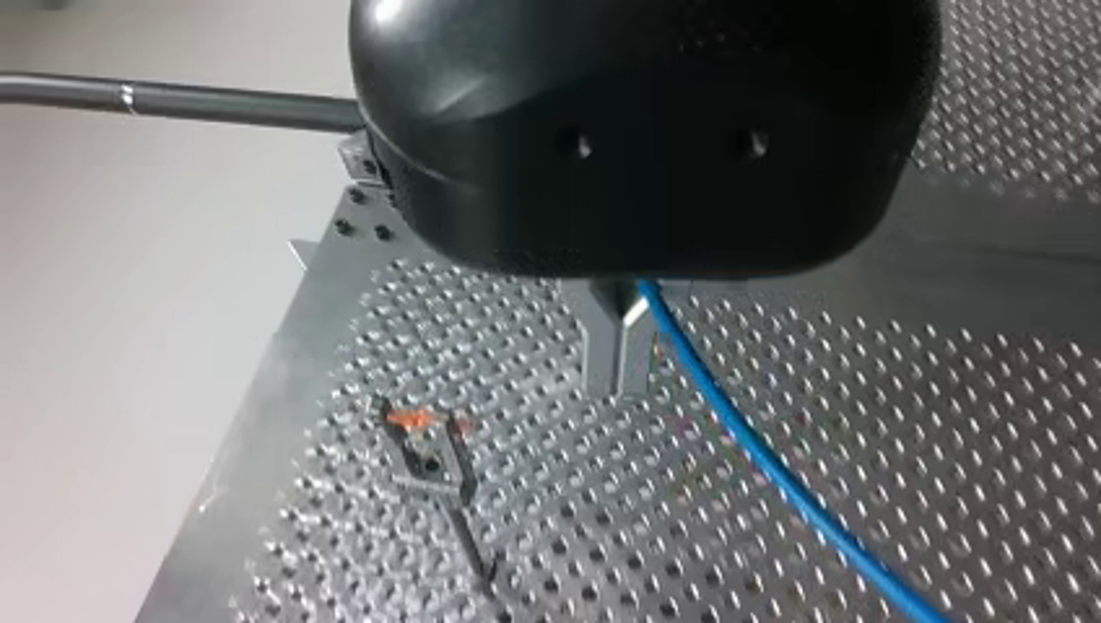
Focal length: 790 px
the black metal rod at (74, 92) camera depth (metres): 0.721
